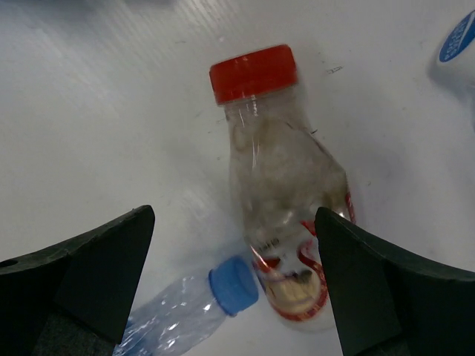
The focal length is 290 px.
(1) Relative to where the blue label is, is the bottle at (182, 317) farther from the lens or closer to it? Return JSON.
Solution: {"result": "farther"}
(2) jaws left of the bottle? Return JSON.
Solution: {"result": false}
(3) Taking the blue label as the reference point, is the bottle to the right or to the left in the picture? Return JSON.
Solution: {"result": "left"}
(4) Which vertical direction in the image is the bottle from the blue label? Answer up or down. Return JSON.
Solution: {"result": "down"}
